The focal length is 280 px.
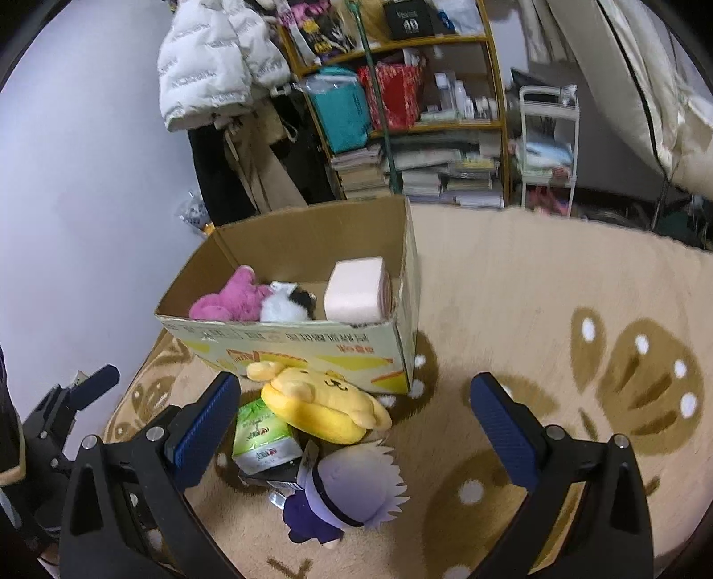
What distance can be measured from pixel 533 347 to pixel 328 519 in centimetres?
23.0

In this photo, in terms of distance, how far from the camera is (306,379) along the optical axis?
0.20 meters

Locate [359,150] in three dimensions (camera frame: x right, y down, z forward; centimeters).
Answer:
(1.9, -54.5, 93.0)

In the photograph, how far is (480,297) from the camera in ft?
0.92

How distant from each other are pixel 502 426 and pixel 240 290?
0.931 ft

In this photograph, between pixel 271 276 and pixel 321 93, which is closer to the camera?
pixel 271 276

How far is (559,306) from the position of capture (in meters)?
0.24

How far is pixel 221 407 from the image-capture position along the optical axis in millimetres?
89

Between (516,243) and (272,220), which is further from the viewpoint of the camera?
(516,243)

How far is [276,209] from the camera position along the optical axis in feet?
3.67

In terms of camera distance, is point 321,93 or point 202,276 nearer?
point 202,276

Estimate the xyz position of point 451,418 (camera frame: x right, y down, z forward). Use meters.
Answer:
(0.081, 0.104, 0.205)

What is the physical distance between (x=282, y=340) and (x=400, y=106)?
3.019 feet

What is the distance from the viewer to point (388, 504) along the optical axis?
0.14m

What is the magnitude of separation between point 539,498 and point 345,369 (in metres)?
0.18

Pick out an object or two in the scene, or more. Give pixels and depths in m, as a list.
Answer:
- yellow dog plush (325, 401): 0.187 m
- black-and-white plush (290, 303): 0.285 m
- pink-white roll (357, 290): 0.246 m
- green tissue pack (263, 434): 0.184 m
- open cardboard box (312, 348): 0.189 m
- blanket (535, 290): 0.262 m

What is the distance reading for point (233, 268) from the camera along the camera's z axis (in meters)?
0.35

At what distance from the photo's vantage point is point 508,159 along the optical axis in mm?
783
